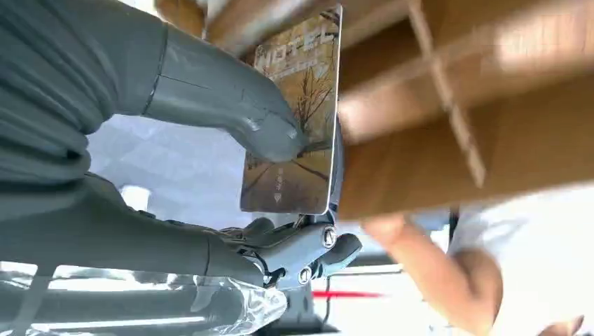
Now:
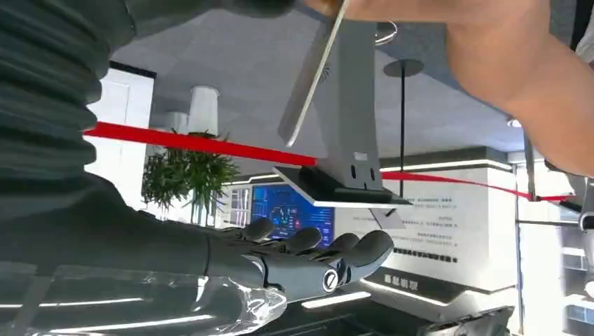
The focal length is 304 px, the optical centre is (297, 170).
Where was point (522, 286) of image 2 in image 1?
out of view
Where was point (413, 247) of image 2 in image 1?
out of view
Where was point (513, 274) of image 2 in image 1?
out of view
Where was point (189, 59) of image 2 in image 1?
[127, 162]
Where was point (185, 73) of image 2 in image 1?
[118, 174]
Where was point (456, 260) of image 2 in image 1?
out of view
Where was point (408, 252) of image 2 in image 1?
out of view
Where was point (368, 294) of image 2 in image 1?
out of view
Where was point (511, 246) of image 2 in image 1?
out of view
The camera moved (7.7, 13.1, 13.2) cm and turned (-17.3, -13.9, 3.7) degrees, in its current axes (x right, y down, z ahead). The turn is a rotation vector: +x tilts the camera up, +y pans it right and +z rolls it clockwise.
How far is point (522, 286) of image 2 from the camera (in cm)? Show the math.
In image 1: out of view, so can't triangulate
Estimated depth ≈ 441.3 cm
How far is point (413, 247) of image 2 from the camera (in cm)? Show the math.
In image 1: out of view, so can't triangulate
Estimated depth ≈ 512.2 cm
